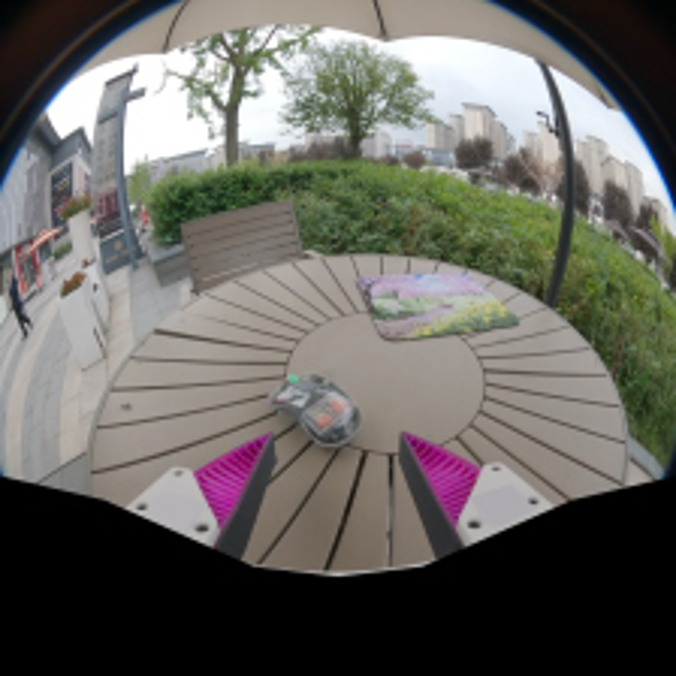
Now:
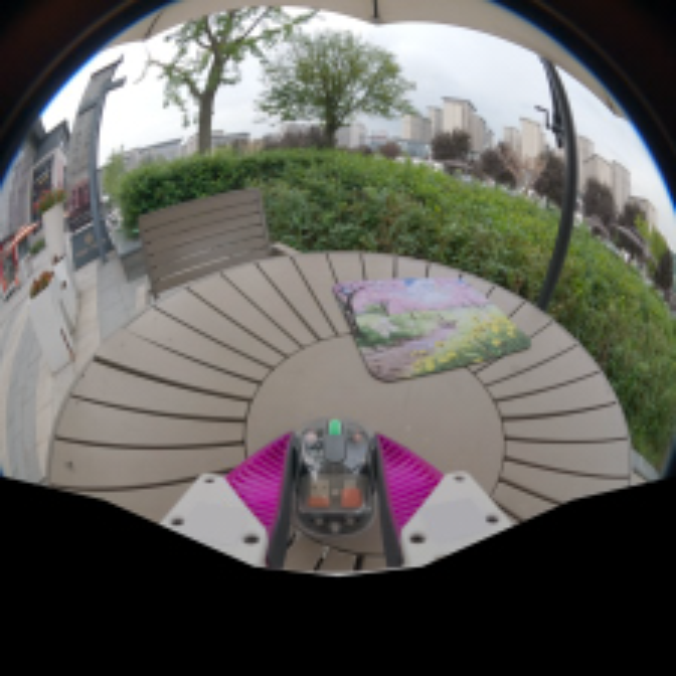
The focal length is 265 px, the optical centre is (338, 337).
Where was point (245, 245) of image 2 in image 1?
[280, 251]
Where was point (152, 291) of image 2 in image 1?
[194, 290]
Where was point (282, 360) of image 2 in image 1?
[314, 328]
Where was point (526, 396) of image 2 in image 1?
[509, 358]
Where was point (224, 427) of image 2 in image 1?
[269, 368]
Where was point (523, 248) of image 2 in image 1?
[538, 252]
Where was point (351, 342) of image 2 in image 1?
[367, 317]
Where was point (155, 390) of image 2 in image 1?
[212, 348]
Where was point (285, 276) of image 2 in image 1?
[317, 272]
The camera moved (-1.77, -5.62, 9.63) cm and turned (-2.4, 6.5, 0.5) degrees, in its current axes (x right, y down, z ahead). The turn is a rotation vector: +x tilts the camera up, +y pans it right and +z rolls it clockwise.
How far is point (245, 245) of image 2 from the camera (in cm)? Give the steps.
Match in image 1: (280, 251)
Lens distortion: too large to triangulate
Depth ≈ 90.8 cm
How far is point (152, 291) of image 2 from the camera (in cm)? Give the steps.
Match in image 1: (194, 290)
Lens distortion: too large to triangulate
Depth ≈ 73.4 cm
